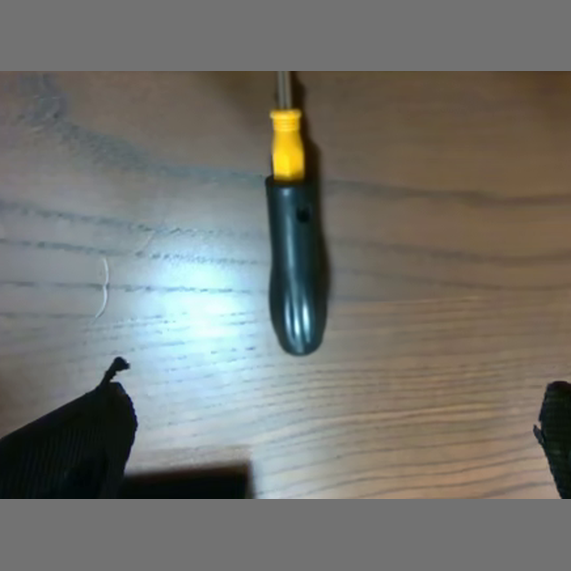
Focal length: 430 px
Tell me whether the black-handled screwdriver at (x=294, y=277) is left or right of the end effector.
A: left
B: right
A
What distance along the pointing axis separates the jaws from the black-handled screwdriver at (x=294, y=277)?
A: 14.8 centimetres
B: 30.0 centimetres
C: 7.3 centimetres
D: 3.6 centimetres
C
